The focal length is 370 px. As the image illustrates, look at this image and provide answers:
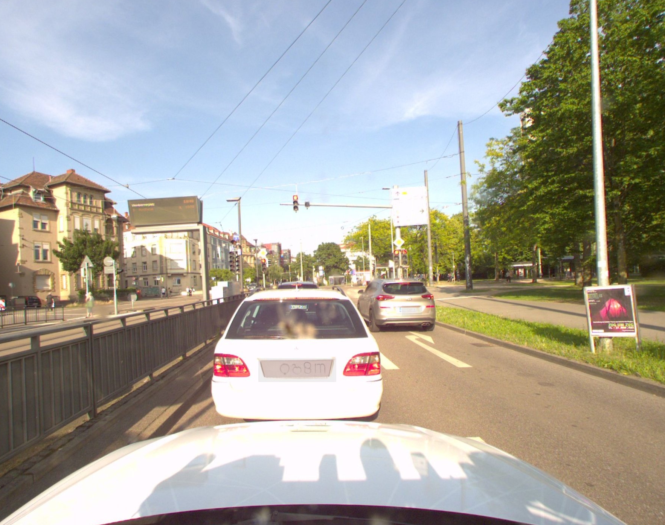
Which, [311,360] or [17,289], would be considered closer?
[311,360]

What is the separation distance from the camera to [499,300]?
19141 mm

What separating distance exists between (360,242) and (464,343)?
6091 centimetres

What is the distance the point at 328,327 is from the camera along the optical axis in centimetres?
369

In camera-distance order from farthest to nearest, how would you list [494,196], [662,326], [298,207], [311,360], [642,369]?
[494,196] → [298,207] → [662,326] → [642,369] → [311,360]

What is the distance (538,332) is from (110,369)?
29.7ft

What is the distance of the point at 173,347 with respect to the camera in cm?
573

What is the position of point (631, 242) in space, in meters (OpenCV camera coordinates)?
(12.63, -0.80, 17.04)

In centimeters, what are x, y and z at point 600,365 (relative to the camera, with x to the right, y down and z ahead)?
(421, 164, 617)

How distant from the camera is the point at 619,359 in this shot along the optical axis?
622 cm

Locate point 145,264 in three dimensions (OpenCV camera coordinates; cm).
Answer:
(-3969, 51, 7359)

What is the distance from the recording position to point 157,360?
5007mm

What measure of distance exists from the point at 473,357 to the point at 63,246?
45.6 meters

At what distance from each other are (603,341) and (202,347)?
7.57 meters

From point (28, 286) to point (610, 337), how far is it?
5410 cm

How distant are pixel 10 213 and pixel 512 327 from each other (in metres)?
54.1

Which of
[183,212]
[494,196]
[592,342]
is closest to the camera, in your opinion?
[592,342]

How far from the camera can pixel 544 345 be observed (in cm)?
786

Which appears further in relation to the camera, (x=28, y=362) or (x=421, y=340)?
(x=421, y=340)

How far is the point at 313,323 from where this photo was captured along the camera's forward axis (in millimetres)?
3508

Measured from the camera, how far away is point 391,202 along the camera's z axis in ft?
63.7

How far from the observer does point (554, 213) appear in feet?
52.1

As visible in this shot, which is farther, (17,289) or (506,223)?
(17,289)
